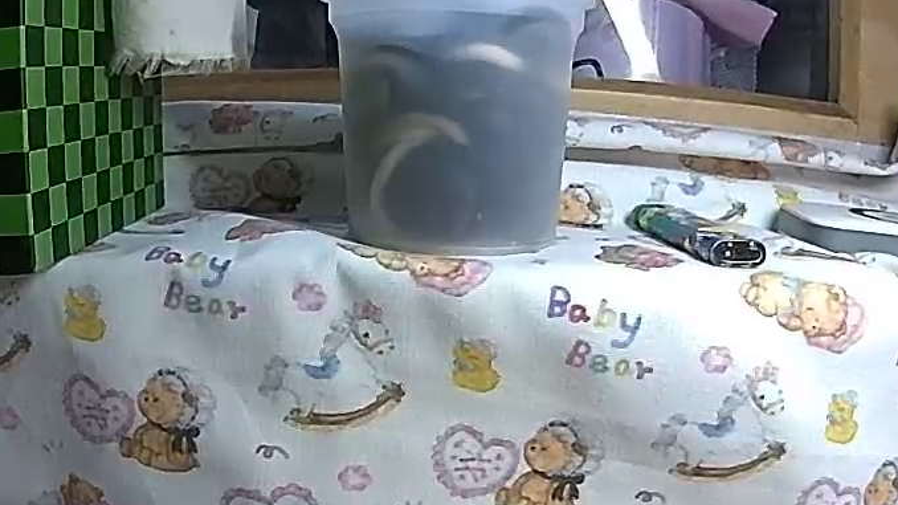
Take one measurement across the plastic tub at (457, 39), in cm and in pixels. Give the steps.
Actual span ~ 7.7 cm
Opposite edges: (342, 96), (568, 96)
Apparent span = 568 - 342 = 226 px
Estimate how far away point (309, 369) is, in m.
0.264
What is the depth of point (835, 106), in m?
0.376
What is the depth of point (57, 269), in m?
0.261
